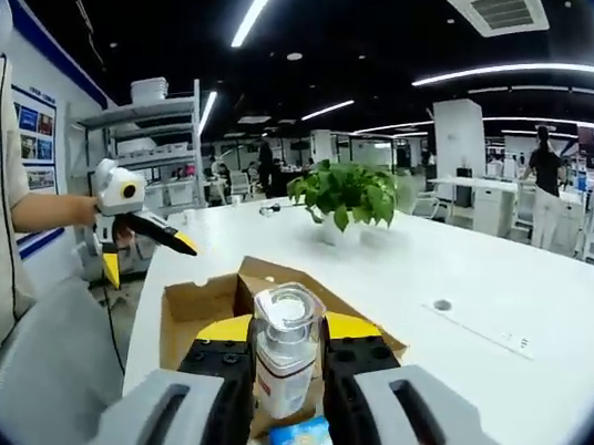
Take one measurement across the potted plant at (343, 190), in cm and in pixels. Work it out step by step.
Actual size ≈ 24.5 cm
Opposite edges: (323, 161), (365, 223)
Size in pixels = √((365 - 323)² + (223 - 161)²) = 75 px
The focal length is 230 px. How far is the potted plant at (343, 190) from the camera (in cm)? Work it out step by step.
Distance = focal length · actual size / size in pixels = 230 · 24.5 / 75 = 75.1 cm
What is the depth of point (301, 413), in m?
0.183
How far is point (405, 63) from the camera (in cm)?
288.8
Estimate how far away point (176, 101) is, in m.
1.974
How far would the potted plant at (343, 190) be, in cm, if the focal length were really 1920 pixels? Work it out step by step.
Distance = focal length · actual size / size in pixels = 1920 · 24.5 / 75 = 627.2 cm
